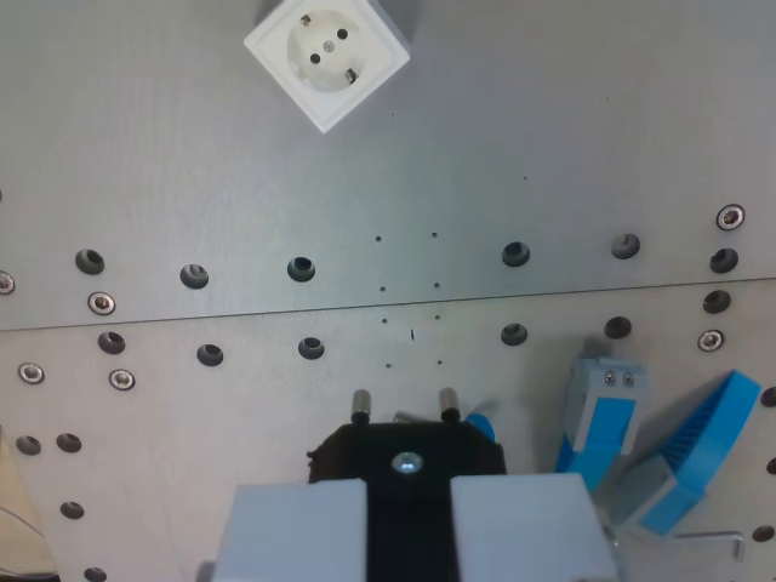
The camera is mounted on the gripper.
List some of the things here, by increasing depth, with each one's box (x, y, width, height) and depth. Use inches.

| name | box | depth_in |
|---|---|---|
| white power socket | [245, 0, 165, 132] | 15.0 |
| grey and blue block | [555, 358, 94, 133] | 18.9 |
| grey and blue block | [609, 371, 151, 167] | 20.7 |
| blue round object | [466, 412, 30, 31] | 20.7 |

